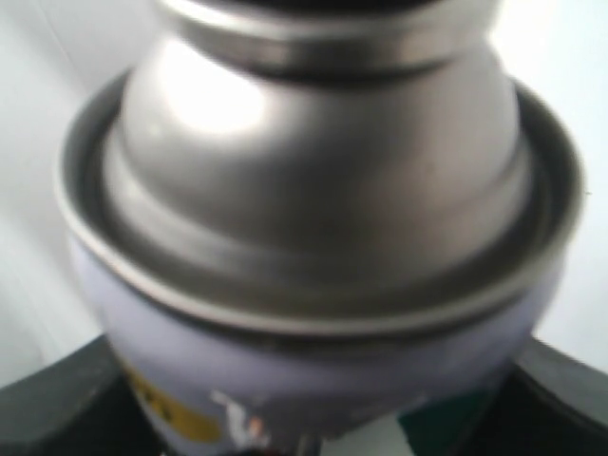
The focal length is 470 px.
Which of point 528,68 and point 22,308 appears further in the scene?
point 22,308

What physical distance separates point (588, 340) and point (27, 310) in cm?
80.3

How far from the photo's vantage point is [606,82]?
0.172 metres

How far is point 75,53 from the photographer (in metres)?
0.604

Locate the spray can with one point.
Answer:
[313,190]

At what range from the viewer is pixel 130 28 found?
614 millimetres

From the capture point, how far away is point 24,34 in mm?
575

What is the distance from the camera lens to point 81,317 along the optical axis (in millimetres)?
793

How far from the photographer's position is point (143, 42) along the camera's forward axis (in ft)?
2.059

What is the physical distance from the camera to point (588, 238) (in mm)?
178

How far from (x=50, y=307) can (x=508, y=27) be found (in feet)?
2.577

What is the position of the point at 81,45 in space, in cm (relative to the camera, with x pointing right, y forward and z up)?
(-28.2, 60.2, 20.6)

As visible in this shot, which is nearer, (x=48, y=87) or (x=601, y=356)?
(x=601, y=356)

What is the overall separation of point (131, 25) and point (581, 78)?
1.887 ft

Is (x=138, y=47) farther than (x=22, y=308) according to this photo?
No

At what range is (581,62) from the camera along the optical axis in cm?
18.0

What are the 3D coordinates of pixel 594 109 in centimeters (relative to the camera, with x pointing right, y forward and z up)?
(10.9, 17.6, 3.6)
